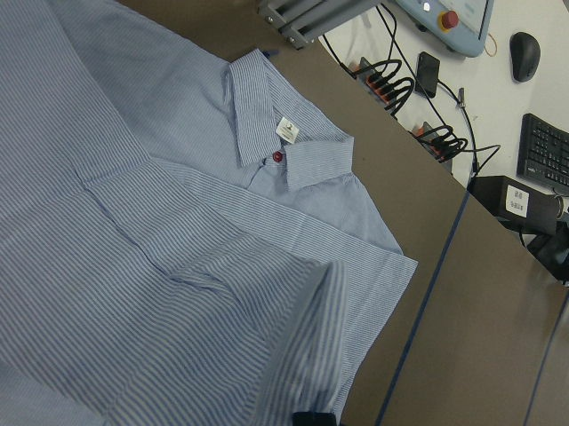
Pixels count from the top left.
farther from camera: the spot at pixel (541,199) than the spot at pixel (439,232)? Yes.
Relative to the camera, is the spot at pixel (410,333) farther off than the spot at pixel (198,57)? Yes.
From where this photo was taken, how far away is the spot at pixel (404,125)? 72.9 centimetres.
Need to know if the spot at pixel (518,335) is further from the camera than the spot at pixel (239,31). Yes.
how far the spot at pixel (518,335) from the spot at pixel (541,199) 30.1 centimetres.
